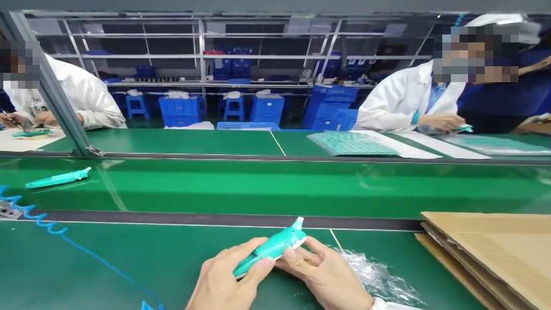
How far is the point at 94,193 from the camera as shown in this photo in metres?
0.680

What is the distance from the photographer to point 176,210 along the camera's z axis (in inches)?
55.41

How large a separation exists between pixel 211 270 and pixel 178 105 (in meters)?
3.064

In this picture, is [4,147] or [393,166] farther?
[393,166]

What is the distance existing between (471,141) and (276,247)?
1.158m

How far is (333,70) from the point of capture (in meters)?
4.326

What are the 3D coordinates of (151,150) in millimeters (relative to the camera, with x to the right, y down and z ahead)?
(-687, -49, 1051)

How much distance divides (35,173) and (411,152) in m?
1.559

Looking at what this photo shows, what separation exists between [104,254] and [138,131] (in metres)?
0.928

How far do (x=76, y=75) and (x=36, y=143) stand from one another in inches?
15.69

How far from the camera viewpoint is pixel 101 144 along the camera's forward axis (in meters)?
0.916

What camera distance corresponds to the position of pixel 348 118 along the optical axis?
2.141 meters

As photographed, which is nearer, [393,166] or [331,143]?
[331,143]

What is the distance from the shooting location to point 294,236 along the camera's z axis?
28.2 cm

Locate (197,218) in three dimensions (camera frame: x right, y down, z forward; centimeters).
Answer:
(-14.6, 15.9, 35.2)

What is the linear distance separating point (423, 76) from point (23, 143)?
67.37 inches

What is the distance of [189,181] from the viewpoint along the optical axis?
1306mm

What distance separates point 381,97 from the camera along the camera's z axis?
3.873ft

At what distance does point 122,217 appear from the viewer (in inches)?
13.17

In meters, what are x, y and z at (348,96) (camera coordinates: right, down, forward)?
(0.828, -0.907, 3.022)
